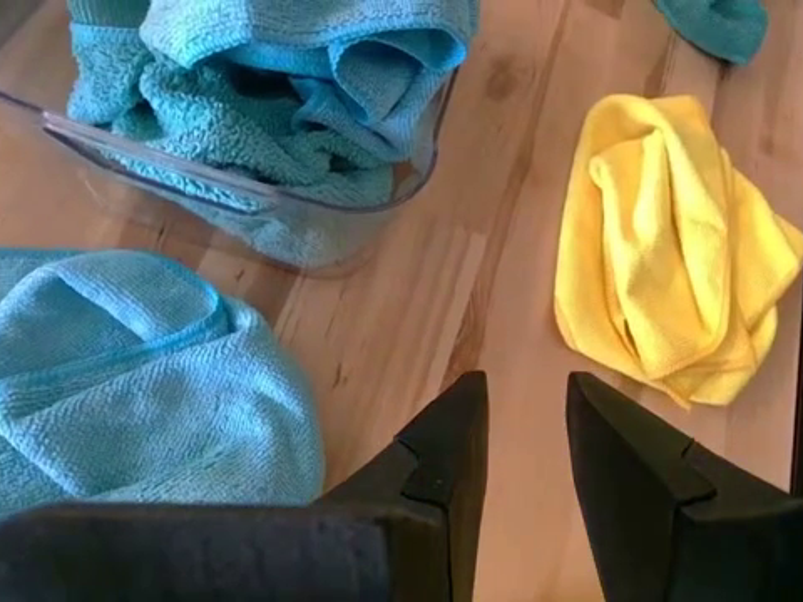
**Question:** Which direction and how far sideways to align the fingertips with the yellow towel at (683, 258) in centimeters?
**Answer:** Right 10.9 cm.

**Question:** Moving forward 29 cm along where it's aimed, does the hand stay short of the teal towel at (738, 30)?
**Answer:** Yep.

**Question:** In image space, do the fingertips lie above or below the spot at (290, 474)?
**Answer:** Above.

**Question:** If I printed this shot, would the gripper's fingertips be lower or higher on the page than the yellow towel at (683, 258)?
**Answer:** Lower.

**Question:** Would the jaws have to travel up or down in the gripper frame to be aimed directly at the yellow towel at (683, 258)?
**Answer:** Down.

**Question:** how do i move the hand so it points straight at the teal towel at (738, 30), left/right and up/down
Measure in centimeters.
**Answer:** Right 18.3 cm; up 11.3 cm.

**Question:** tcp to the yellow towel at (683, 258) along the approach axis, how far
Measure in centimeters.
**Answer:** 22.1 cm.

